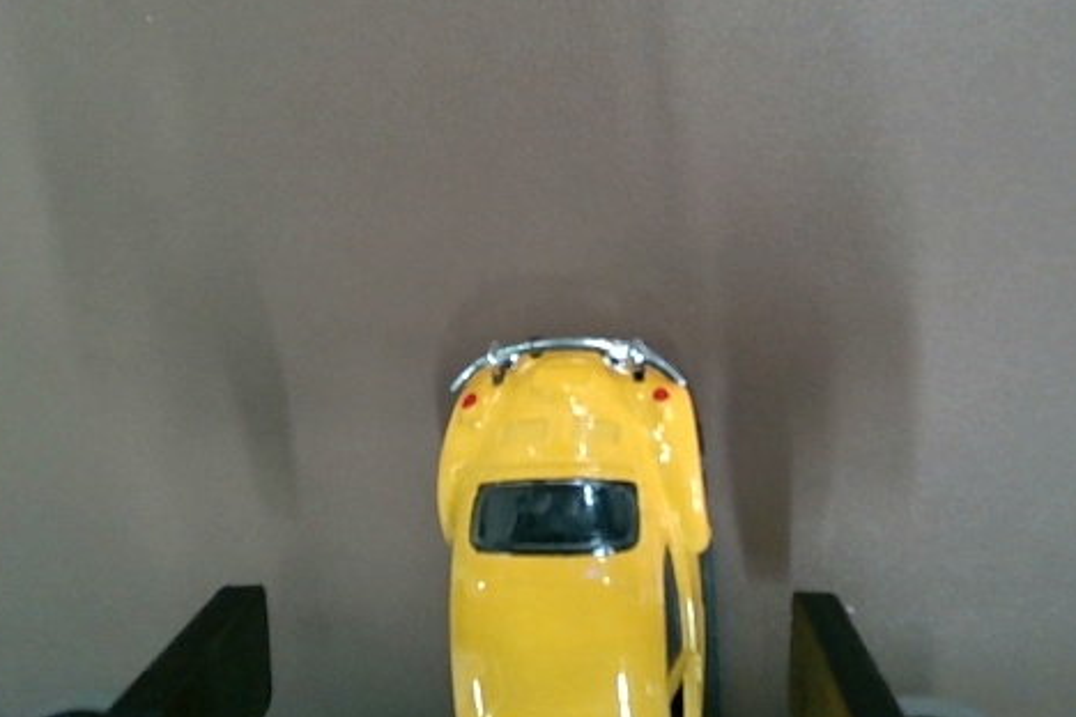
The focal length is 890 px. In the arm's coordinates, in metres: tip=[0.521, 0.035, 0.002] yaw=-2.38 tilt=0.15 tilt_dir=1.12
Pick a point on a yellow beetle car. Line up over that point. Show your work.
Yellow beetle car: pixel (573, 513)
Going straight down, the gripper lands at: (537, 612)
Gap right in the picture: about 0.011 m
Gap up in the picture: about 0.032 m
Picture right, in the arm's axes = (cos(yaw), sin(yaw)) = (cos(-2.38), sin(-2.38)) = (-0.724, -0.690)
Picture up, in the arm's axes = (-sin(yaw), cos(yaw)) = (0.690, -0.724)
Move = gap right * picture right + gap up * picture up = 0.011 * (-0.724, -0.690) + 0.032 * (0.690, -0.724) = (0.014, -0.031) m
Goal = tip + move = (0.521, 0.035) + (0.014, -0.031) = (0.535, 0.004) m
Length of the move = sqrt(0.014^2 + (-0.031)^2) = 0.034 m
Lined up before moving (within 0.02 m)? 0.034 >= 0.02, so no
